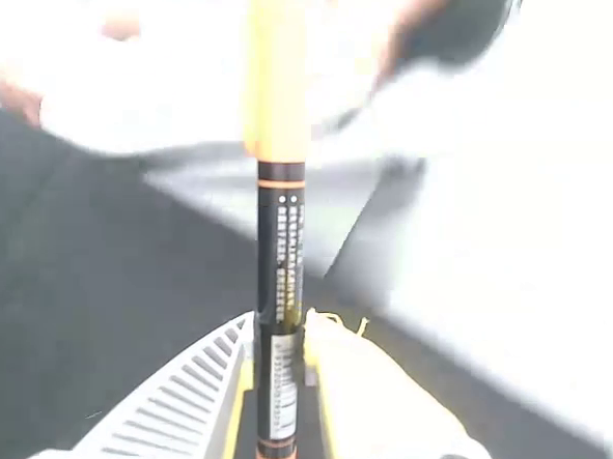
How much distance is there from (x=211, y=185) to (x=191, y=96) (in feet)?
0.306

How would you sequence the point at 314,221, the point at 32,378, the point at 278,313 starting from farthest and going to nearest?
1. the point at 314,221
2. the point at 32,378
3. the point at 278,313

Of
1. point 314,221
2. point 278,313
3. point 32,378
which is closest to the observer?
point 278,313

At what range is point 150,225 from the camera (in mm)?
430

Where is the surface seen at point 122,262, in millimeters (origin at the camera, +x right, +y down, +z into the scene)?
(-153, 28, 391)

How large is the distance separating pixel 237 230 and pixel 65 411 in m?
0.238

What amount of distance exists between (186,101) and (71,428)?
0.314 meters

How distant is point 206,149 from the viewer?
0.481 metres

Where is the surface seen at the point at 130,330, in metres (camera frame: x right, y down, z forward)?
(-0.136, 0.078, 0.363)

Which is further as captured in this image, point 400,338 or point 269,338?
point 400,338

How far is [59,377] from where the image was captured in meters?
0.314

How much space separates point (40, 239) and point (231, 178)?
0.197 m

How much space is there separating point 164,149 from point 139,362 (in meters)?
0.228

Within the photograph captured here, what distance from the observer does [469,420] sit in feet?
1.848

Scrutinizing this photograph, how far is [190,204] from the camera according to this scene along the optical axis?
475mm

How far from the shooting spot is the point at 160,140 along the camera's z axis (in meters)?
0.485

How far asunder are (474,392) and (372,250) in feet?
0.717

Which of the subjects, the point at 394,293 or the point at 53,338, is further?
the point at 394,293

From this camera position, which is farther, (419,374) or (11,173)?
(419,374)

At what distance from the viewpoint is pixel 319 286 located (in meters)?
0.539

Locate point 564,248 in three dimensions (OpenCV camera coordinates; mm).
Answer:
(447, 32, 832)

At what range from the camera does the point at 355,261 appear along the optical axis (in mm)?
594

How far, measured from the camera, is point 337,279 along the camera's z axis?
60.1 centimetres
